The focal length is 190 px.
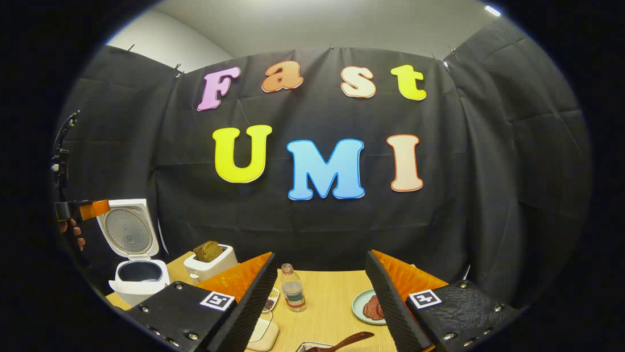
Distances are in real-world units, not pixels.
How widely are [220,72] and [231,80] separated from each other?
11.0 cm

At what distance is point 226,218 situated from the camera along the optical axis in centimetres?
84.1

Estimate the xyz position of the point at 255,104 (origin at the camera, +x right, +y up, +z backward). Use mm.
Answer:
(-301, 426, -861)

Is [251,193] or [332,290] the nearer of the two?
[332,290]

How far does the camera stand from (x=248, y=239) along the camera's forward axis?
827 millimetres

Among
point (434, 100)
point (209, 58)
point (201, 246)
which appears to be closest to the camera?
point (201, 246)

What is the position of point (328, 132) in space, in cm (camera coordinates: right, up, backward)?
(7.3, 22.5, -81.6)

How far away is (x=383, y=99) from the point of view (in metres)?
0.799

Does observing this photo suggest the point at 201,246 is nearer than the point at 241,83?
Yes

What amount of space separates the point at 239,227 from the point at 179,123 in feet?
2.412

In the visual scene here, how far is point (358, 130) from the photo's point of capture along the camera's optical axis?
80.1 centimetres

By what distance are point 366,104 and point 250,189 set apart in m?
0.733

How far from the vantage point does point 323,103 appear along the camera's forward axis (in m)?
0.829

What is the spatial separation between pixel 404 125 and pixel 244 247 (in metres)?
1.063

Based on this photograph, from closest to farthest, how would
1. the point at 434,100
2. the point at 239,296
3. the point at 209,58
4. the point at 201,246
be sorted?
1. the point at 239,296
2. the point at 201,246
3. the point at 434,100
4. the point at 209,58

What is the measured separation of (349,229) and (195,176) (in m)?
0.846

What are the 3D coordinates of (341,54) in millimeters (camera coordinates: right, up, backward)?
(160, 822, -854)

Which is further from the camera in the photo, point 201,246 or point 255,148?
point 255,148

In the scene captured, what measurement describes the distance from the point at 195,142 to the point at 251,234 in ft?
2.066

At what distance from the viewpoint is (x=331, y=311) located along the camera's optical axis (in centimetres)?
41.9

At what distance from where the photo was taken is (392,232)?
2.436 feet

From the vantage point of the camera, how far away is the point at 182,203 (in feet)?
2.669

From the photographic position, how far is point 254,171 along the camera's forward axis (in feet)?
2.745
